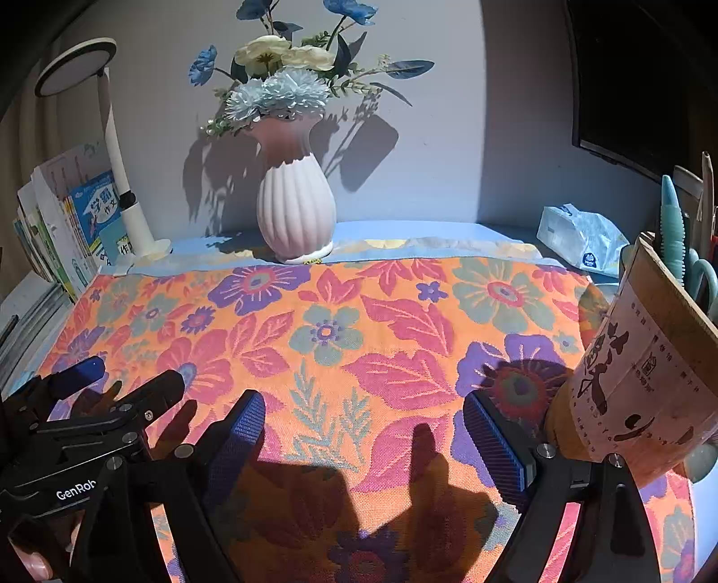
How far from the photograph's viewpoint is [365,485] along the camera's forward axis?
0.126 m

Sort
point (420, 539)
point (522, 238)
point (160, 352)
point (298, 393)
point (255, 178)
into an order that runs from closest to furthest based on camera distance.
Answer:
point (420, 539) < point (298, 393) < point (160, 352) < point (522, 238) < point (255, 178)

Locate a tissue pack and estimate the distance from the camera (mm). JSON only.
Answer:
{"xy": [579, 237], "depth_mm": 241}

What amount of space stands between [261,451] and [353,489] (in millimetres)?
59

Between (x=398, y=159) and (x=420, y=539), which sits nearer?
(x=420, y=539)

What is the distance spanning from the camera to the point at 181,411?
163mm

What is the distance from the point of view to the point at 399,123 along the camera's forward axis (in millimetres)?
310

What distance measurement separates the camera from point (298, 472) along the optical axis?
13.4cm

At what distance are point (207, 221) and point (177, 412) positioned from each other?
40.2 cm

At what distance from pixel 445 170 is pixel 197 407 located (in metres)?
0.408

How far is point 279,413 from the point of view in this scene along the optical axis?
164 mm

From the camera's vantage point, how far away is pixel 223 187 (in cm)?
39.3

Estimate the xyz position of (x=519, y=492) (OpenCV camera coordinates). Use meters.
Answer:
(0.047, 0.051, 0.060)

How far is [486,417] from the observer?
0.091 m

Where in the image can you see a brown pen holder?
[646, 358]

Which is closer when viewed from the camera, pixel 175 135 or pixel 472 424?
pixel 472 424

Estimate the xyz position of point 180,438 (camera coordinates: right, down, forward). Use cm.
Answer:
(-12.4, 8.2, 14.6)

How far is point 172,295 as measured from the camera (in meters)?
0.283

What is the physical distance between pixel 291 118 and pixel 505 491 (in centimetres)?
29.9

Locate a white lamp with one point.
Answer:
(116,161)
